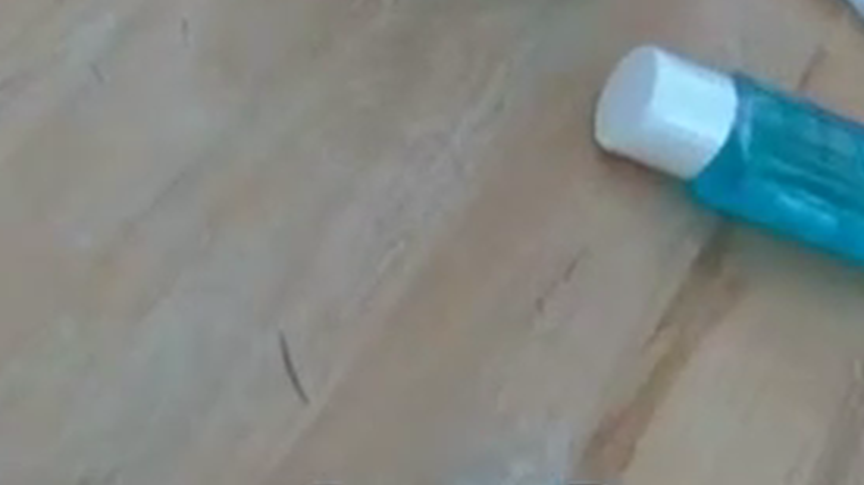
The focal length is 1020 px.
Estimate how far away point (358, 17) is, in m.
0.206
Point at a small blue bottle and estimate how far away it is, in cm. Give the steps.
Pixel: (802, 173)
Endpoints: (768, 226), (816, 107)
Apparent size = √((816 − 768)² + (226 − 107)²) = 128 px
Physical size ≈ 2.9 cm
Distance from the camera = focal length × physical size ÷ apparent size = 1020 × 2.9 ÷ 128 = 23.1 cm
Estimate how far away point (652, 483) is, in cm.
20.2
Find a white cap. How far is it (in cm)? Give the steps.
Pixel: (671, 98)
Endpoints: (604, 88), (727, 136)
Apparent size = √((727 − 604)² + (136 − 88)²) = 132 px
Physical size ≈ 2.7 cm
Distance from the camera = focal length × physical size ÷ apparent size = 1020 × 2.7 ÷ 132 = 20.9 cm
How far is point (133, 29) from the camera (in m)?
0.188
